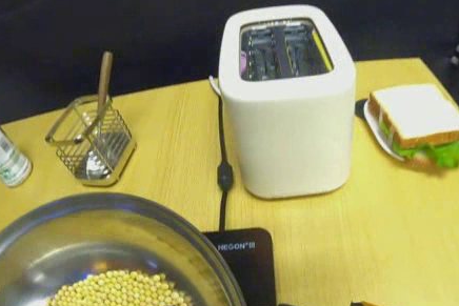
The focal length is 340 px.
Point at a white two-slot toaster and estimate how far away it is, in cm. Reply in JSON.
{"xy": [287, 102], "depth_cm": 26.5}
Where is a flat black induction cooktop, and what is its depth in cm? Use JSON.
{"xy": [242, 249], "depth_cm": 29.4}
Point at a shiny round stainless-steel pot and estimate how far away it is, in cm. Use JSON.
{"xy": [26, 274], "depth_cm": 24.0}
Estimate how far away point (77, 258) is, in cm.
25.8
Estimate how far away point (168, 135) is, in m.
0.513
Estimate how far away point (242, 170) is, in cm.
35.9
